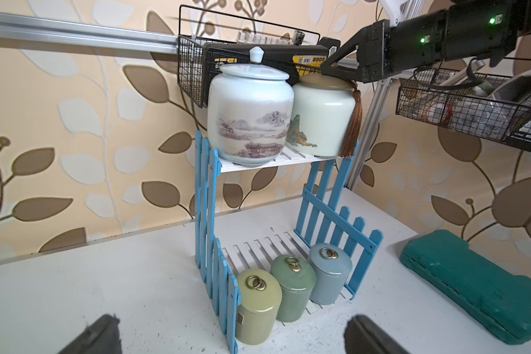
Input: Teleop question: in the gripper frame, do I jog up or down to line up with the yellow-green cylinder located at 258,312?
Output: down
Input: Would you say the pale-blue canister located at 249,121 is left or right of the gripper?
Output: right
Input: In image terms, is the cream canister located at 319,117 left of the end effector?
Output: no
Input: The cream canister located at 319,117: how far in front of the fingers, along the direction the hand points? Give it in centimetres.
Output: 33.0 cm
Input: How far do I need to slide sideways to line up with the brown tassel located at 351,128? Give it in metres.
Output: right 0.194 m
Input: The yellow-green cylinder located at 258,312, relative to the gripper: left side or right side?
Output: right
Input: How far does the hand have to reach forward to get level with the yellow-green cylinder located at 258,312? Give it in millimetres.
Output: 176 mm
